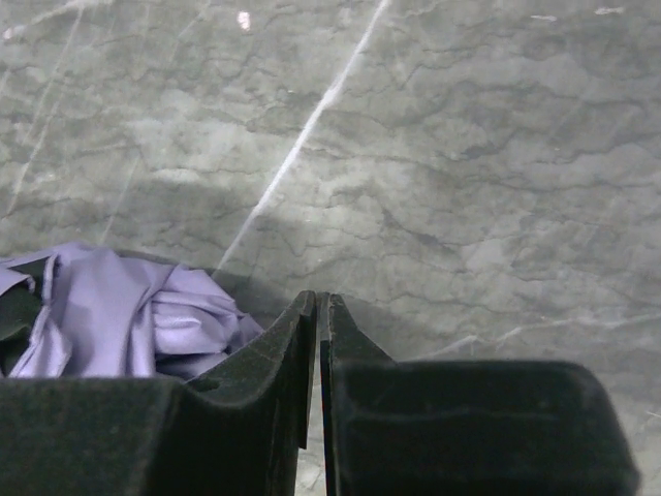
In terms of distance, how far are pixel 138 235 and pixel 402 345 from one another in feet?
0.326

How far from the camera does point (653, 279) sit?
13.8 centimetres

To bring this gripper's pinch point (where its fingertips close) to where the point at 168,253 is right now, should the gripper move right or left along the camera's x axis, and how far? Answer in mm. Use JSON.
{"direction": "left", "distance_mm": 53}

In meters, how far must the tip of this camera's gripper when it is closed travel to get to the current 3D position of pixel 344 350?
0.059

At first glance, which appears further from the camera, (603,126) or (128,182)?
(128,182)

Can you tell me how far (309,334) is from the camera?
0.122m

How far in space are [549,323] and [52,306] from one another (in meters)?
0.145

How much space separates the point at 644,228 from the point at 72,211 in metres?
0.188

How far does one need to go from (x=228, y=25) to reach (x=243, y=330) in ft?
0.300

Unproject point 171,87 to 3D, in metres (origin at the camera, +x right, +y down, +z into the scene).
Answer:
(-0.050, -0.051, 0.142)

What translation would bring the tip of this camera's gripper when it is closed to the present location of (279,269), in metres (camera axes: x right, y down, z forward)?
(-0.014, -0.011, 0.004)

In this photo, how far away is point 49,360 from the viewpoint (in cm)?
10.2

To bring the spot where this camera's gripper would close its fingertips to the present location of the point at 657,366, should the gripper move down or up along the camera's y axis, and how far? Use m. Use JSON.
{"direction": "down", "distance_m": 0.021}

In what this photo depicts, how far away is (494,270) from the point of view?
14.3cm

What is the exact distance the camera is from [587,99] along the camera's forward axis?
0.127 m

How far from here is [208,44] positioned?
137mm

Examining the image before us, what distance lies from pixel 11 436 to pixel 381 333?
130 mm

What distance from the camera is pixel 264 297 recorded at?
15.6cm

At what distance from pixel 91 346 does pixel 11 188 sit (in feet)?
0.289

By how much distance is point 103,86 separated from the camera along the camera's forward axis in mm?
145

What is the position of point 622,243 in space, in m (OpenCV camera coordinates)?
(0.090, -0.001, 0.136)

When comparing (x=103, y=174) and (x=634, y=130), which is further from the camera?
(x=103, y=174)

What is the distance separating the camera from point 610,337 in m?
0.144

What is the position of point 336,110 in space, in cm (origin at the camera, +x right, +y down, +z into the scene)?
(0.2, -4.2, 13.7)
